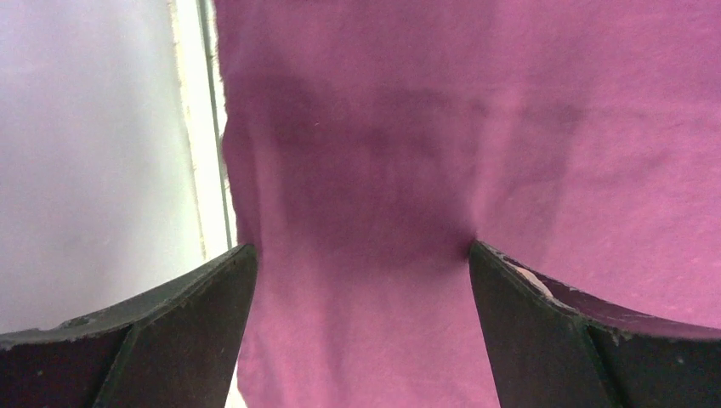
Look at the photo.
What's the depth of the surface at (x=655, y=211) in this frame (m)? 0.144
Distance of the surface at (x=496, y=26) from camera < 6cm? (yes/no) No
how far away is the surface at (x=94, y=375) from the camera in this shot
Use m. 0.060
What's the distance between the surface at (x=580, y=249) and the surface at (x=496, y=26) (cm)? 9.4
